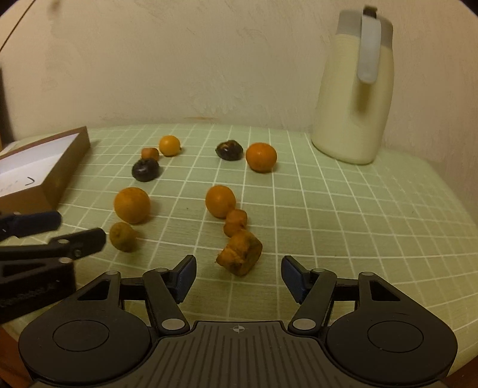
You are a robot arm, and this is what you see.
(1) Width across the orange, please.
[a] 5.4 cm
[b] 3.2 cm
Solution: [b] 3.2 cm
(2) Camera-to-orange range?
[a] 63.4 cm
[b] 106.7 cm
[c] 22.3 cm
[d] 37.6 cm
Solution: [c] 22.3 cm
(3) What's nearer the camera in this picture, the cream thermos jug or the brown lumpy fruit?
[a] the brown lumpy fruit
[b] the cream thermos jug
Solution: [a] the brown lumpy fruit
